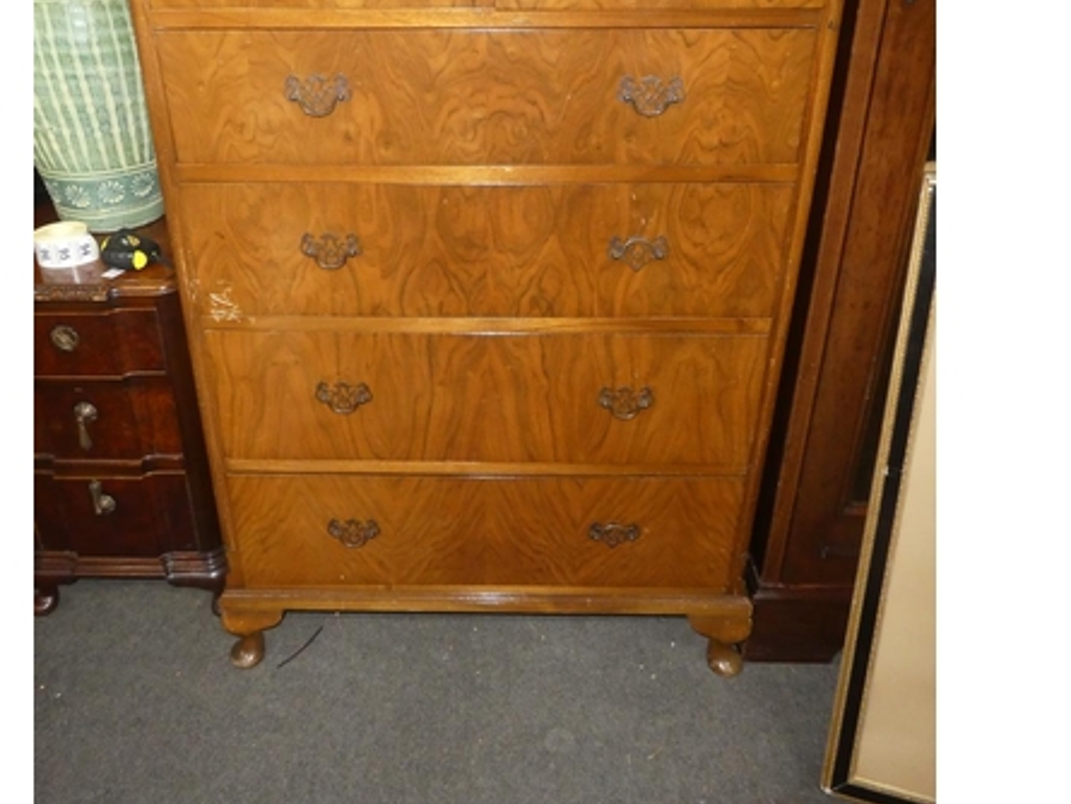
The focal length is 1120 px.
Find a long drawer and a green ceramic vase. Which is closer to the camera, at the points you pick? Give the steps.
Long drawer: pixel (492, 97), depth ≈ 121.0 cm
Green ceramic vase: pixel (87, 66), depth ≈ 135.6 cm
Depths: 121.0 < 135.6
Closer to the camera: long drawer
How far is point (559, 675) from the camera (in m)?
1.512
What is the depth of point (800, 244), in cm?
127.1
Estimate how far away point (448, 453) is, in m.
1.406
